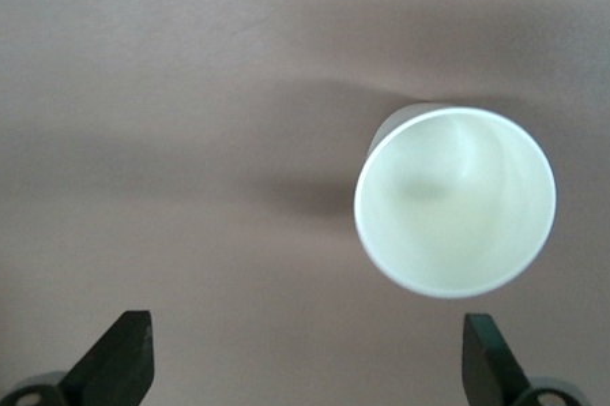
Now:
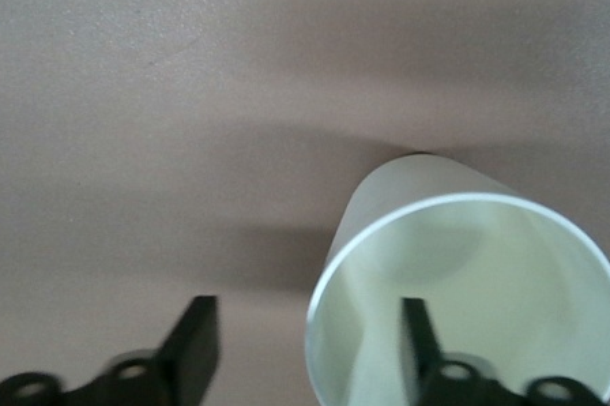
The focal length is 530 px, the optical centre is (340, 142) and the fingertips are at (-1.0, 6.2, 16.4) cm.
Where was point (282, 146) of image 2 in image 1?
[325, 97]
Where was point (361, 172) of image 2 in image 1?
[382, 115]
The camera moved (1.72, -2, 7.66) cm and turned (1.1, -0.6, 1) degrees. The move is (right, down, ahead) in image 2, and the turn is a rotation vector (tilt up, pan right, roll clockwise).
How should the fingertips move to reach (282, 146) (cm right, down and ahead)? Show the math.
In image 1: (325, 97)
Lens distortion: small
Corrected for the turn = (325, 97) rotated by (-1.1, 0.6, -1) degrees = (330, 107)
Disparity in x = 330 - 282 = 48 px
Pixels from centre = 330 - 340 = -10 px
Depth = (focal length · move right - pixels from centre · move ahead) / disparity = (530 · 1.72 - (-10) · 7.66) / 48 = (911.6 - (-76.6)) / 48 = 988.2 / 48 = 20.6 cm
Right of the camera = (x - centre x) · depth / focal length = (282 - 340) · 20.6 / 530 = -2.3 cm
Down from the camera = (y - centre y) · depth / focal length = (146 - 142) · 20.6 / 530 = 0.2 cm
From the fingertips = (right, down, depth) - fingertips = (-2.3, 0.2, 20.6) - (-1.0, 6.2, 16.4) = (-1.3, -6.0, 4.2) cm
Is that point where the fingertips would close? no
